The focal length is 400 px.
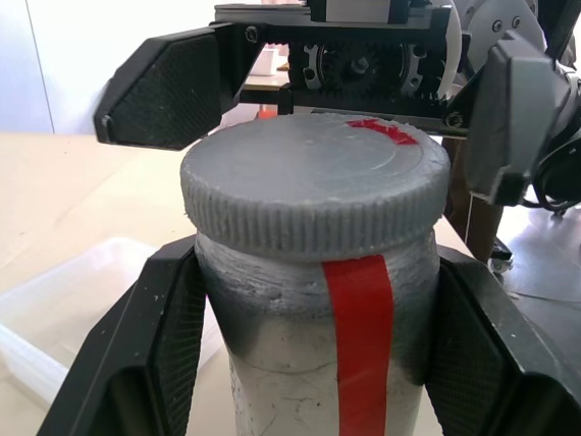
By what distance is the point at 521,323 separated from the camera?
2.49 inches

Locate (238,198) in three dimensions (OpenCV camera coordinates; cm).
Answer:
(-0.8, -0.3, 6.2)

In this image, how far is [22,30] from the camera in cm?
81.8

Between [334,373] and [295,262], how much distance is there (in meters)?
0.023

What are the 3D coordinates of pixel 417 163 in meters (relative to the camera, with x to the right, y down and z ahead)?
(0.022, -0.009, 0.070)

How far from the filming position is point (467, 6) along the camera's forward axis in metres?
0.191

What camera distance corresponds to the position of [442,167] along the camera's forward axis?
0.068 metres

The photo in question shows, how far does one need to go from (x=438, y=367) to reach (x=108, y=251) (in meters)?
0.293

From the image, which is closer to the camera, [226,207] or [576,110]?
[226,207]

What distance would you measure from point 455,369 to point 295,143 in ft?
0.173

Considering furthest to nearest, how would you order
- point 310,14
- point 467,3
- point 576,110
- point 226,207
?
point 576,110 > point 467,3 > point 310,14 > point 226,207

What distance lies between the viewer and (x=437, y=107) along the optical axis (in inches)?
5.06

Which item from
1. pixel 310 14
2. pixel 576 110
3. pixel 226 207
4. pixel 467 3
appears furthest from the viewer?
pixel 576 110

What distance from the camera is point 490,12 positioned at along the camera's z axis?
0.191 meters

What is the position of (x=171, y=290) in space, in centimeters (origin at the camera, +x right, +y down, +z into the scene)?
(-2.2, 1.3, 7.2)

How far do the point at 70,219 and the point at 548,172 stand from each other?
451 millimetres

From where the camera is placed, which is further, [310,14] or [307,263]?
[310,14]

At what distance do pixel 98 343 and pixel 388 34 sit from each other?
0.111m

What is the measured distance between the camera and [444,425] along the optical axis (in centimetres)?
7.7

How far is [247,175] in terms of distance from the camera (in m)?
0.069

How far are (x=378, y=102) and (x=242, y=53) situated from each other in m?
0.048

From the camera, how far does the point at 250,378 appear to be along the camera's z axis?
3.14 inches

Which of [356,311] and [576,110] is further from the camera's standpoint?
[576,110]
